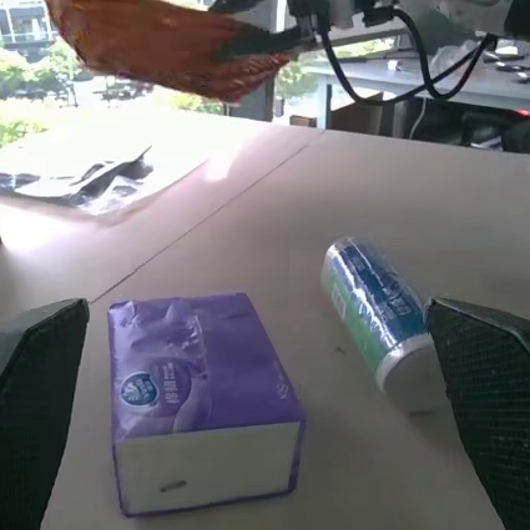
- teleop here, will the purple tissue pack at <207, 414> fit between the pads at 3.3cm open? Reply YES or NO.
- NO
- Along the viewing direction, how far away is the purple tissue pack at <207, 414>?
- That's 8.3in.
